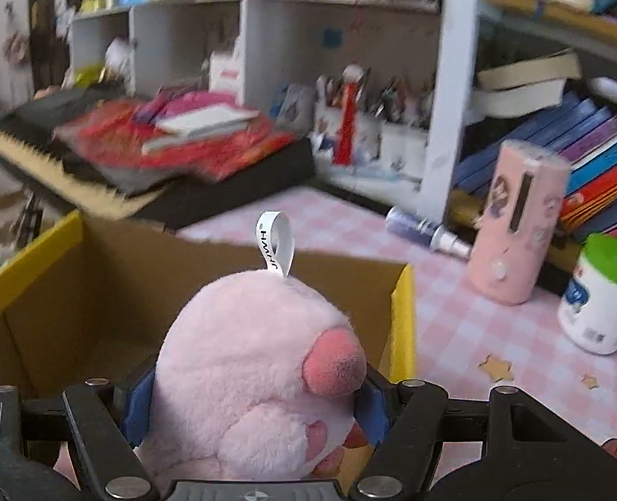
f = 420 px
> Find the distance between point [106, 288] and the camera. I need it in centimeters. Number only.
31.2
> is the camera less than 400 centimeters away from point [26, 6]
Yes.
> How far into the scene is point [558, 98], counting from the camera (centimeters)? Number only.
44.3
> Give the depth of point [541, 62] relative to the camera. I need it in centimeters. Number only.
45.8
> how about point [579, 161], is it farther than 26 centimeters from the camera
Yes.
